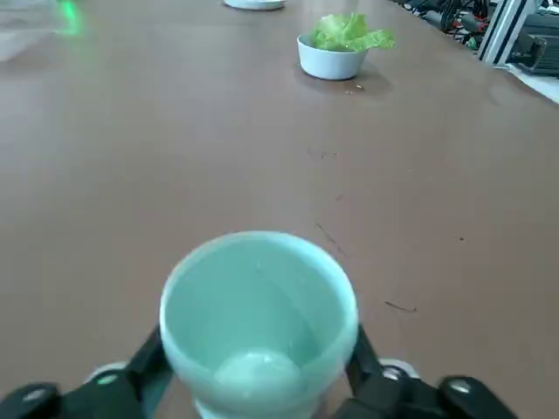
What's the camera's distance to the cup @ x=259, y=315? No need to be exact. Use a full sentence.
The depth of the cup @ x=259, y=315 is 16 centimetres.

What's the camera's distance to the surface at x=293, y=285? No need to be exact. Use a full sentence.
The depth of the surface at x=293, y=285 is 15 centimetres.

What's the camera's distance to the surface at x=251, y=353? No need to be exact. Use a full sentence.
The depth of the surface at x=251, y=353 is 17 centimetres.

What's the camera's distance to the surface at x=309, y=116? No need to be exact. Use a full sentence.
The depth of the surface at x=309, y=116 is 44 centimetres.

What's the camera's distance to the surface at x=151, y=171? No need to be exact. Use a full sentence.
The depth of the surface at x=151, y=171 is 33 centimetres.

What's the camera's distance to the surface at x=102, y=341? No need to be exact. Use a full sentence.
The depth of the surface at x=102, y=341 is 20 centimetres.

